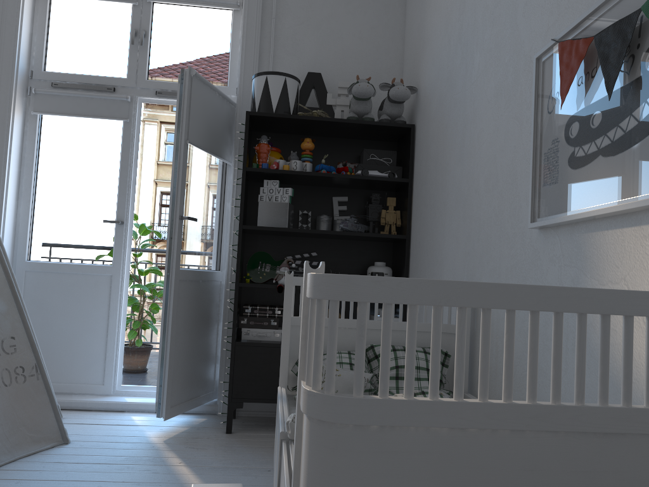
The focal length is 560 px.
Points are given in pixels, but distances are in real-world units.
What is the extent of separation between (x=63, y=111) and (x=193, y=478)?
2330 millimetres

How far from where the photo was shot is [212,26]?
3512mm

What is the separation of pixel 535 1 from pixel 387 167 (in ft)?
5.11

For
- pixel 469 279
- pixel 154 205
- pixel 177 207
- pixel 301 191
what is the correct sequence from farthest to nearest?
1. pixel 154 205
2. pixel 301 191
3. pixel 177 207
4. pixel 469 279

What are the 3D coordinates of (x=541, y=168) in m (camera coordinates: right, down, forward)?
(0.58, -0.21, 1.51)

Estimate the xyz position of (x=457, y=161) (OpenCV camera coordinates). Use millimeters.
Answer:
(545, -356, 2308)

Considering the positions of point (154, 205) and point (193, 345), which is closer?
point (193, 345)

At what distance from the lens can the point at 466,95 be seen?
224cm

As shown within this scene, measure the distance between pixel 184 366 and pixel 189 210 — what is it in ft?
2.71

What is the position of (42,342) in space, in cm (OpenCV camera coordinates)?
(-166, 55, 331)

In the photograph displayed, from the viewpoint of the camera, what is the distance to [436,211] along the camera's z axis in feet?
8.42

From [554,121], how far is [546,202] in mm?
210

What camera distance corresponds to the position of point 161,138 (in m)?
25.5

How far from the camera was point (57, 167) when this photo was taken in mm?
3382

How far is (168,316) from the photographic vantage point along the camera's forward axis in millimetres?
2846

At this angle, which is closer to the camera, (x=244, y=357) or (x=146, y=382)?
(x=244, y=357)

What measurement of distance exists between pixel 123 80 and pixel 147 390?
1891 mm

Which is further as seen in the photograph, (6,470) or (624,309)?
(6,470)

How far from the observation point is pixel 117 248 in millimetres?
3375

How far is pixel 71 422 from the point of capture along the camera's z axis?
2.91 metres

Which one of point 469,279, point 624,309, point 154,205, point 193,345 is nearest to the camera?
point 624,309

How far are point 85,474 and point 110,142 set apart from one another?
1986 mm

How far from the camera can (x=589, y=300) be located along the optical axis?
27.5 inches
